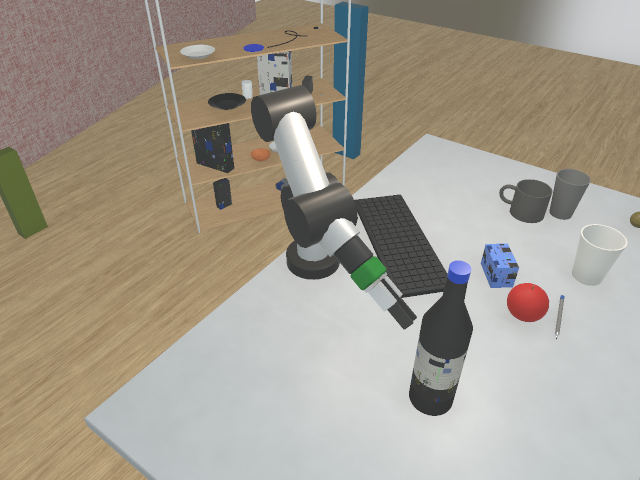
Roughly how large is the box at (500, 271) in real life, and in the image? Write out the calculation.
Actual span ≈ 9.4 cm
Edge pixels: (500, 244), (500, 287)
Span in the image = 287 - 244 = 43 px
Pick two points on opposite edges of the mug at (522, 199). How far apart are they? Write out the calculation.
Actual span ≈ 10.9 cm
Edge pixels: (516, 218), (529, 179)
Span in the image = √((529 - 516)² + (218 - 179)²) = 41 px
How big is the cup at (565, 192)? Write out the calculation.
Actual span ≈ 12.6 cm
Edge pixels: (554, 216), (577, 170)
Span in the image = √((577 - 554)² + (216 - 170)²) = 51 px
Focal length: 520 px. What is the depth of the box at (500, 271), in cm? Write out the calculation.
Depth = focal length × actual span / span in the image = 520 × 9.4 / 43 = 113.7 cm
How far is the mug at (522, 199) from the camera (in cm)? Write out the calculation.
Depth = focal length × actual span / span in the image = 520 × 10.9 / 41 = 138.2 cm
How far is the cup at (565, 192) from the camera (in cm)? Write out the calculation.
Depth = focal length × actual span / span in the image = 520 × 12.6 / 51 = 128.5 cm
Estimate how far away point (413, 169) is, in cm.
149.4
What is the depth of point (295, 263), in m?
1.122
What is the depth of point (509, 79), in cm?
439.9
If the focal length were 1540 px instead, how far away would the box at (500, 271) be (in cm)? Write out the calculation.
Depth = focal length × actual span / span in the image = 1540 × 9.4 / 43 = 336.7 cm
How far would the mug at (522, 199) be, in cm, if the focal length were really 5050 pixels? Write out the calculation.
Depth = focal length × actual span / span in the image = 5050 × 10.9 / 41 = 1342.6 cm
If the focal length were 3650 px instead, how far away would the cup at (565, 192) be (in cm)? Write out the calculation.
Depth = focal length × actual span / span in the image = 3650 × 12.6 / 51 = 901.8 cm
